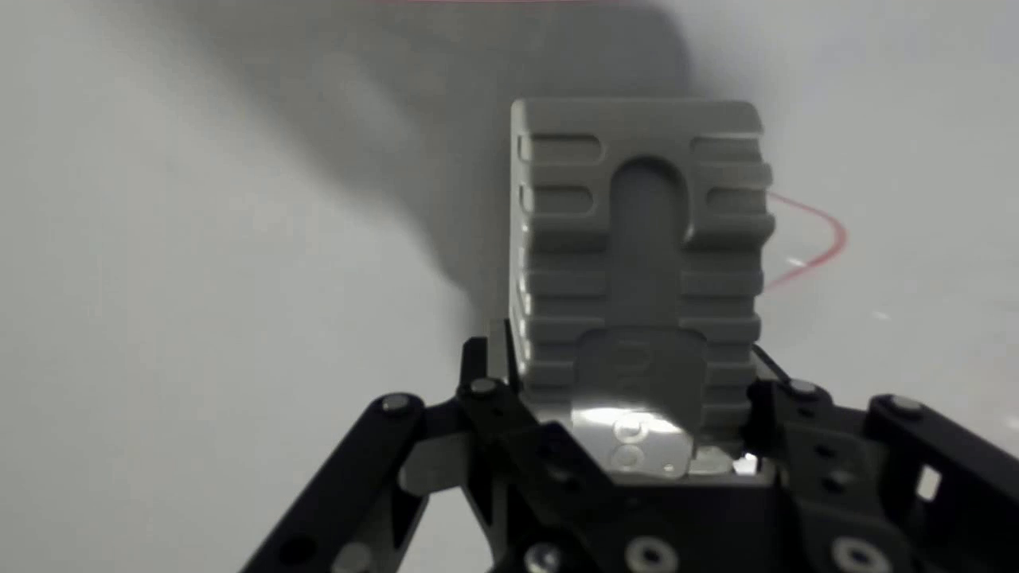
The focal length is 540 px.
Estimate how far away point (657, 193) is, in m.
0.122
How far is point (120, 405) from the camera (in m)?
0.208
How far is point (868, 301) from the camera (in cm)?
16.6
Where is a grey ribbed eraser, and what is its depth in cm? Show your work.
Pixel: (642, 224)
Opposite edges: (640, 405), (643, 99)
Apparent size = sqrt((643 - 640)^2 + (405 - 99)^2) = 306 px
Real size: about 7.0 cm
Distance from the camera = focal length * real size / apparent size = 540 * 7.0 / 306 = 12.4 cm
